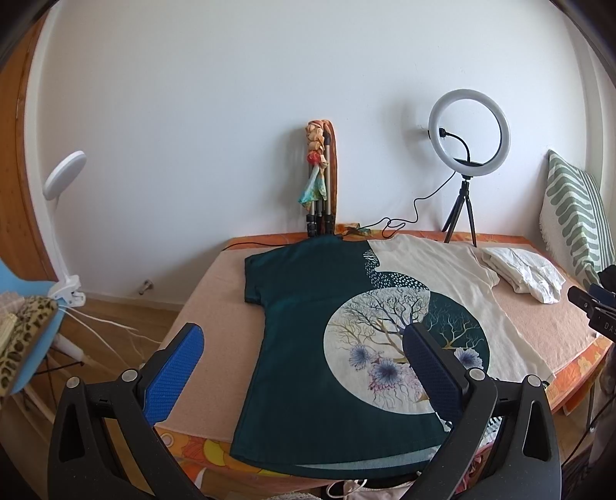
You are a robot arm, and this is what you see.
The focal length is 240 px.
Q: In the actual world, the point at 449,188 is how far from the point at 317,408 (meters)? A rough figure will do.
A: 0.74 meters
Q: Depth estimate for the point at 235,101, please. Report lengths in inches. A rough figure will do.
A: 22 inches
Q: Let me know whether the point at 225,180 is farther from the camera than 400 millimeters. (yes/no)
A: yes
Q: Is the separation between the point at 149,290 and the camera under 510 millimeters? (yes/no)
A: no
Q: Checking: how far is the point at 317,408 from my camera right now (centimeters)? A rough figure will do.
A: 26 centimeters
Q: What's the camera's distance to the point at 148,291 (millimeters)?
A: 924 millimeters
